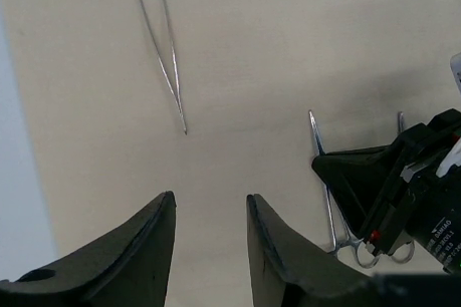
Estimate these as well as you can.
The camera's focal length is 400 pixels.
sensor-to-scissors at (371, 264) distance:
366 millimeters.
the scissors at (371, 264) left/right from fingers:
Right 140 millimeters.
